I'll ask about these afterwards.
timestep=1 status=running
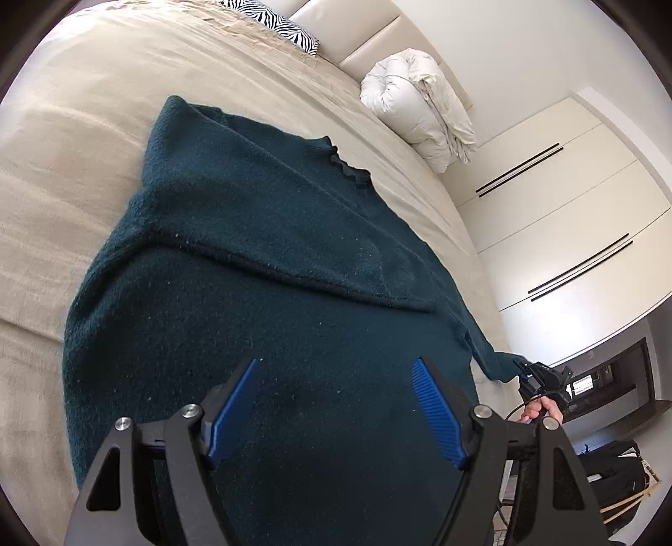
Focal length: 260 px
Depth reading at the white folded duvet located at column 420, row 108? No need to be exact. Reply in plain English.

Maybe 0.98 m.

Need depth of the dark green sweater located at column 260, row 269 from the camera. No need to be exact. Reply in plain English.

The depth is 0.16 m.

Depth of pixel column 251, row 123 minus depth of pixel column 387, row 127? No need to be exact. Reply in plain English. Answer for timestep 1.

Depth difference is -0.88 m.

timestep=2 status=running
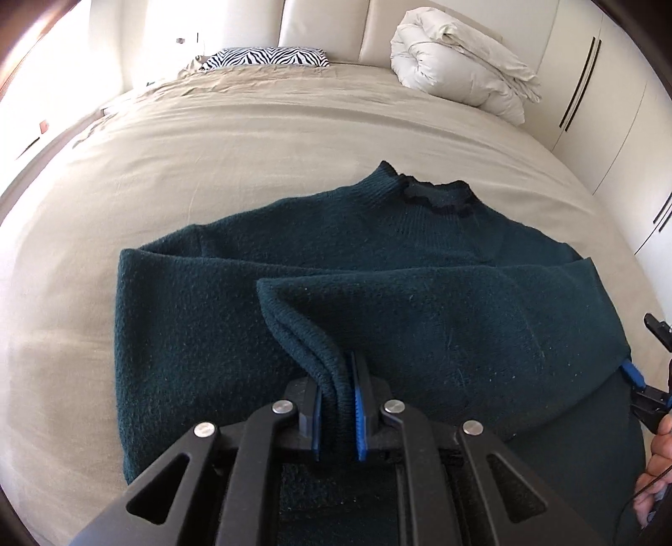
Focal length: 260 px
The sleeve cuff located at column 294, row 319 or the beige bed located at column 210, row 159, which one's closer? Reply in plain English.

The nearer one is the sleeve cuff.

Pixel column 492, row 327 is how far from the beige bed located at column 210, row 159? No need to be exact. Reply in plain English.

Around 0.31 m, point to point.

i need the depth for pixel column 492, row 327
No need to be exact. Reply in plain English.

It's roughly 0.15 m from the lens.

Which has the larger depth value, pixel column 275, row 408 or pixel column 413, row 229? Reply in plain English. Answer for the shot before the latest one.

That's pixel column 413, row 229.

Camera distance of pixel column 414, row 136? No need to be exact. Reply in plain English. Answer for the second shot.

I'd say 0.37 m.

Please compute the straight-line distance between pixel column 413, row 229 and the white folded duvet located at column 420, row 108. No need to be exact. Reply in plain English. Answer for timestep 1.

0.92 m

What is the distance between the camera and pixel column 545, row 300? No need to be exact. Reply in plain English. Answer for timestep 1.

I'd estimate 1.36 m.

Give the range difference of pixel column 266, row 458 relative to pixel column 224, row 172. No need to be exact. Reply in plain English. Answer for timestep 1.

-0.06 m.

